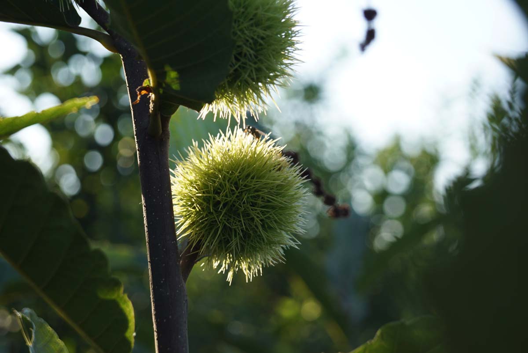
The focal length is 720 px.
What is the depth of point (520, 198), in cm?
15.7
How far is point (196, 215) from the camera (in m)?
0.30
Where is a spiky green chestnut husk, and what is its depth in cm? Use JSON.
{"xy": [238, 202], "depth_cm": 30.3}
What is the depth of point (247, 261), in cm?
30.4
